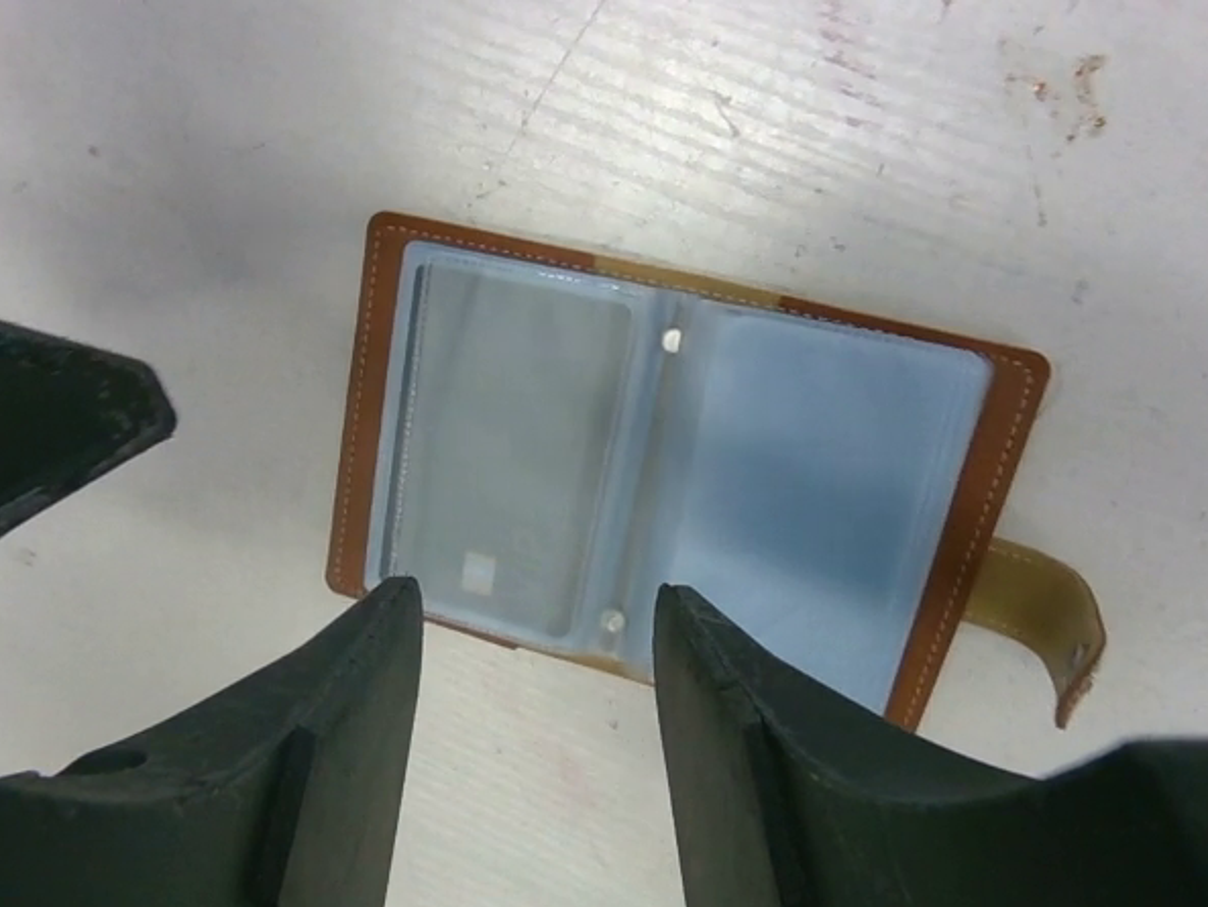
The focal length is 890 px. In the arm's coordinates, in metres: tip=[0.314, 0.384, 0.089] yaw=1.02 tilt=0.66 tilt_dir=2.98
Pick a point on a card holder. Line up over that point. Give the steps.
Card holder: at (632, 429)
Going straight down, the gripper lands at: (617, 492)
Gap right in the picture ≈ 0.003 m
Gap up in the picture ≈ 0.015 m
Picture right, in the arm's axes = (cos(yaw), sin(yaw)) = (cos(1.02), sin(1.02)) = (0.523, 0.852)
Picture up, in the arm's axes = (-sin(yaw), cos(yaw)) = (-0.852, 0.523)
Move = gap right * picture right + gap up * picture up = 0.003 * (0.523, 0.852) + 0.015 * (-0.852, 0.523) = (-0.011, 0.010) m
Target = tip + move = (0.314, 0.384) + (-0.011, 0.010) = (0.303, 0.394) m
Distance to move = sqrt((-0.011)^2 + 0.010^2) = 0.015 m
Lined up already (within 0.02 m)? 0.015 < 0.02, so yes
